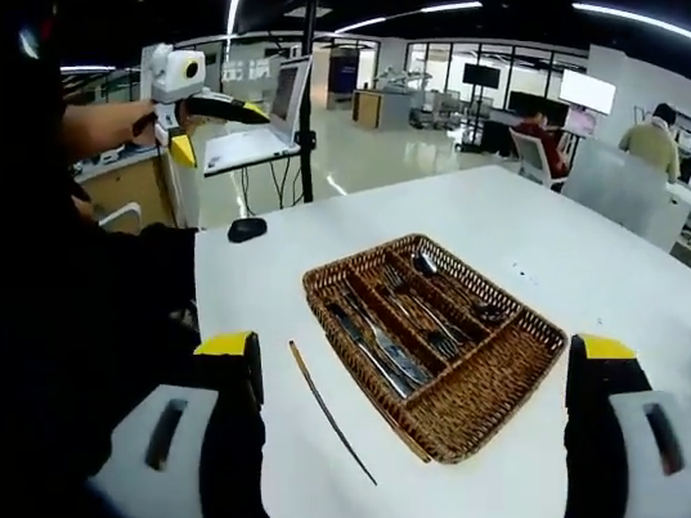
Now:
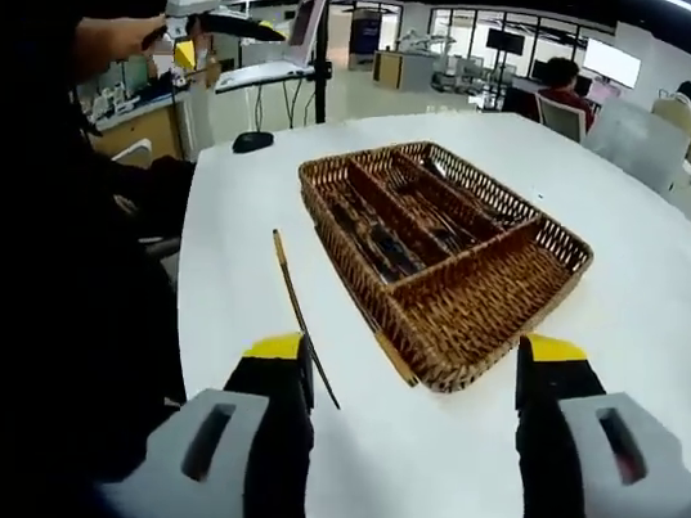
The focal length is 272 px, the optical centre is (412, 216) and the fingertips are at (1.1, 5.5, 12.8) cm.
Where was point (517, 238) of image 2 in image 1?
[502, 333]
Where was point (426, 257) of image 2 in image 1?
[426, 361]
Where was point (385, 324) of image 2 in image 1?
[401, 422]
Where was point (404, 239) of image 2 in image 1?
[406, 344]
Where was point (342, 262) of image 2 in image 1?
[356, 368]
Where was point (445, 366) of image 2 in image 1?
[451, 455]
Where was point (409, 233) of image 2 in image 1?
[411, 341]
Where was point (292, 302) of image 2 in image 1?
[324, 411]
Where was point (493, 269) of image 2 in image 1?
[482, 361]
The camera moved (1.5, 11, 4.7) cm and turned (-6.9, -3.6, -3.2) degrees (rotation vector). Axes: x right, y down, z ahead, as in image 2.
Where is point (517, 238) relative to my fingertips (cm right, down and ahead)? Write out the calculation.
In image 1: (502, 333)
Lens distortion: too large to triangulate
Depth ≈ 32.3 cm
Right of the camera ≈ 13.2 cm
Down from the camera ≈ 2.7 cm
From the fingertips = (right, down, depth) - fingertips = (13.2, 2.7, 32.3) - (1.1, 5.5, 12.8) = (12.1, -2.8, 19.5) cm
Between the fingers? no
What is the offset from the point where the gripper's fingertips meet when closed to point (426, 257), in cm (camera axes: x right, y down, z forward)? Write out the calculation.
In image 1: (426, 361)
Lens distortion: too large to triangulate
Depth ≈ 30.0 cm
Right of the camera = (x - centre x) * depth / focal length = (426 - 412) * 30.0 / 272 = 1.5 cm
Down from the camera = (y - centre y) * depth / focal length = (257 - 216) * 30.0 / 272 = 4.5 cm
From the fingertips = (right, down, depth) - fingertips = (1.5, 4.5, 30.0) - (1.1, 5.5, 12.8) = (0.4, -1.0, 17.2) cm
Between the fingers? no
